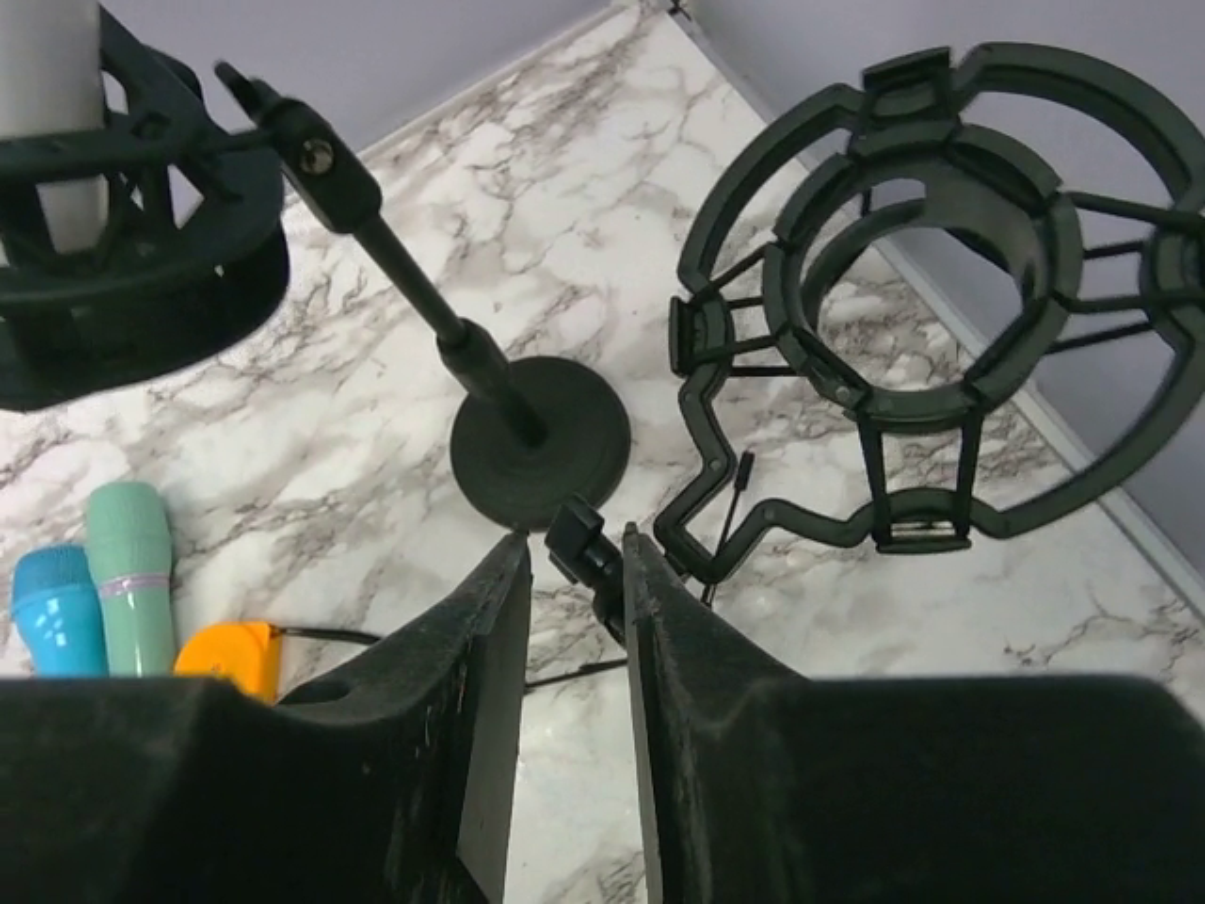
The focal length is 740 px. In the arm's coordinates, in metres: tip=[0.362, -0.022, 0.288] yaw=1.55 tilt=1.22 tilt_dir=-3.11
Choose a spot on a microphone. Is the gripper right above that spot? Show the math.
Microphone: pixel (127, 518)
Going straight down, the gripper lands at: (677, 657)
Gap right in the image ≈ -0.321 m
Gap up in the image ≈ 0.082 m
Image right, in the arm's axes = (cos(yaw), sin(yaw)) = (cos(1.55), sin(1.55)) = (0.021, 1.000)
Image up, in the arm's axes = (-sin(yaw), cos(yaw)) = (-1.000, 0.021)
Move = gap right · image right + gap up · image up = -0.321 · (0.021, 1.000) + 0.082 · (-1.000, 0.021) = (-0.089, -0.319) m
New position = tip + move = (0.362, -0.022) + (-0.089, -0.319) = (0.273, -0.341) m
Length of the move = √((-0.089)² + (-0.319)²) = 0.331 m
Lined up (within 0.02 m)? 0.331 ≥ 0.02, so no
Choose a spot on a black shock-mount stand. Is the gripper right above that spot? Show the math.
Black shock-mount stand: pixel (541, 432)
Going straight down, the gripper lands at: (677, 657)
Gap right in the image ≈ -0.071 m
Gap up in the image ≈ 0.126 m
Image right, in the arm's axes = (cos(yaw), sin(yaw)) = (cos(1.55), sin(1.55)) = (0.021, 1.000)
Image up, in the arm's axes = (-sin(yaw), cos(yaw)) = (-1.000, 0.021)
Move = gap right · image right + gap up · image up = -0.071 · (0.021, 1.000) + 0.126 · (-1.000, 0.021) = (-0.127, -0.068) m
New position = tip + move = (0.362, -0.022) + (-0.127, -0.068) = (0.235, -0.090) m
Length of the move = √((-0.127)² + (-0.068)²) = 0.144 m
Lined up (within 0.02 m)? 0.144 ≥ 0.02, so no
